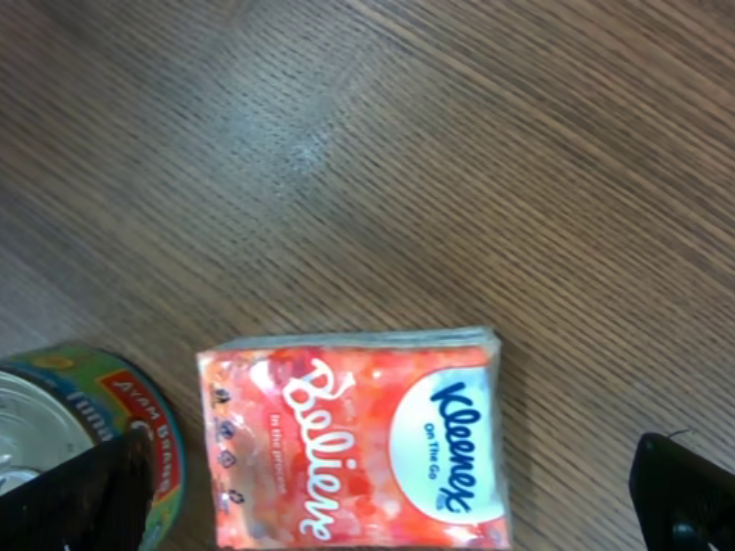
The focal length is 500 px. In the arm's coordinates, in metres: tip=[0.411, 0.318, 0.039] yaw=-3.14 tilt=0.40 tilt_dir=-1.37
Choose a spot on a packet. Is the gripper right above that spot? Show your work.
Packet: pixel (352, 418)
Going straight down, the gripper lands at: (398, 428)
Error right in the image ≈ -0.010 m
Error up in the image ≈ 0.001 m
Image right, in the arm's axes = (cos(yaw), sin(yaw)) = (cos(-3.14), sin(-3.14)) = (-1.000, -0.002)
Image up, in the arm's axes = (-sin(yaw), cos(yaw)) = (0.002, -1.000)
Move = error right × image right + error up × image up = -0.010 × (-1.000, -0.002) + 0.001 × (0.002, -1.000) = (0.010, -0.001) m
Goal = tip + move = (0.411, 0.318) + (0.010, -0.001) = (0.421, 0.317) m
Distance to move = √(0.010² + (-0.001)²) = 0.010 m
Lined up (within 0.02 m)? 0.010 < 0.02, so yes
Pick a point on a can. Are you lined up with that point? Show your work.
Can: pixel (8, 414)
Going straight down, the gripper lands at: (398, 428)
Error right in the image ≈ -0.096 m
Error up in the image ≈ -0.001 m
Image right, in the arm's axes = (cos(yaw), sin(yaw)) = (cos(-3.14), sin(-3.14)) = (-1.000, -0.002)
Image up, in the arm's axes = (-sin(yaw), cos(yaw)) = (0.002, -1.000)
Move = error right × image right + error up × image up = -0.096 × (-1.000, -0.002) + (-0.001) × (0.002, -1.000) = (0.096, 0.001) m
Goal = tip + move = (0.411, 0.318) + (0.096, 0.001) = (0.507, 0.319) m
Distance to move = √(0.096² + 0.001²) = 0.096 m
Lined up (within 0.02 m)? 0.096 ≥ 0.02, so no
